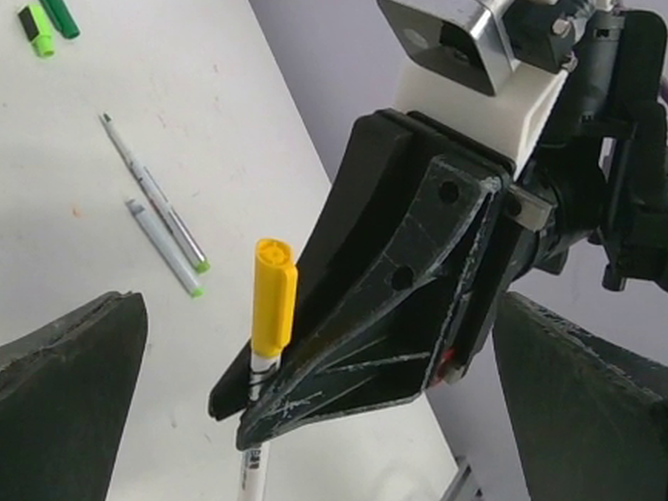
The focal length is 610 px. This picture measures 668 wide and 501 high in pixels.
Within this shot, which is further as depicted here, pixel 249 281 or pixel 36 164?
pixel 249 281

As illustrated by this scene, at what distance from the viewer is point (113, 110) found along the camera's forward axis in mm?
445

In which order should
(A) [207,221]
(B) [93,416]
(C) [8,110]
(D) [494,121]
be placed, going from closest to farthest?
(B) [93,416] → (D) [494,121] → (C) [8,110] → (A) [207,221]

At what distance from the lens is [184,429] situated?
372mm

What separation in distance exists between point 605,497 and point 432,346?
5.49 inches

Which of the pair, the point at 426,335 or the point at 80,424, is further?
the point at 426,335

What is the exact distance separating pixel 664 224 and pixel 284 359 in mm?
166

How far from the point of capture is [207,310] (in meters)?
0.440

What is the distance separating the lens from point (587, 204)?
0.278 metres

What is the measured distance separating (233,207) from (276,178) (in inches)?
4.27

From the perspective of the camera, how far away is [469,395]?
2.434 ft

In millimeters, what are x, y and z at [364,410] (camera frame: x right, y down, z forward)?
(12, 62, 236)

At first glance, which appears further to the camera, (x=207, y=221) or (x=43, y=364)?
(x=207, y=221)

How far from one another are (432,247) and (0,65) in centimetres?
31.5

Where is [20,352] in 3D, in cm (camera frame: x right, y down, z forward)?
(-5.3, 1.7, 10.0)

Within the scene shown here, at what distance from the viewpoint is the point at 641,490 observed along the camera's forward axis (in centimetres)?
8.2

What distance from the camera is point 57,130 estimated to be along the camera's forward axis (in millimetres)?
386

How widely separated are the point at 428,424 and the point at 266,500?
320 millimetres

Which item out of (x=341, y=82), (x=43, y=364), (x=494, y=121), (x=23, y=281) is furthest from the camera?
(x=341, y=82)

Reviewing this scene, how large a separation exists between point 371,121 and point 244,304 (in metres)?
0.289

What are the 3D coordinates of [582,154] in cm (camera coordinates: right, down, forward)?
(11.2, -4.3, 27.5)

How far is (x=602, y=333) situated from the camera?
0.681 m

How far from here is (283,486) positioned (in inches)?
16.83
